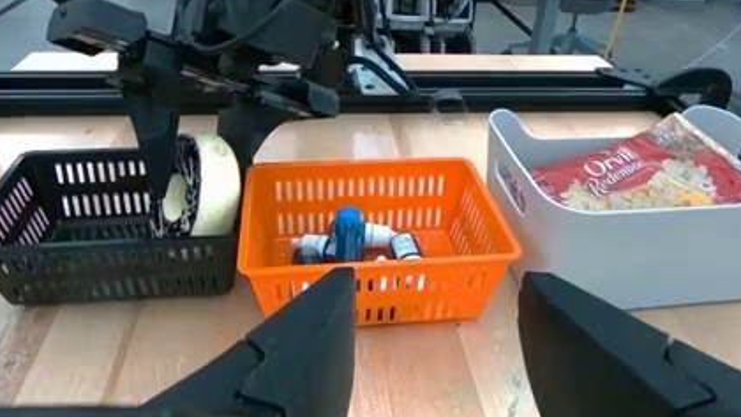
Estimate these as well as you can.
How deep is the orange basket located at (422,195) relative to the fingertips, in the gripper's pointing direction (cm)?
Answer:
27.9
How far is the popcorn bag located at (666,168) from my fingertips (cm)?
Answer:
34.1
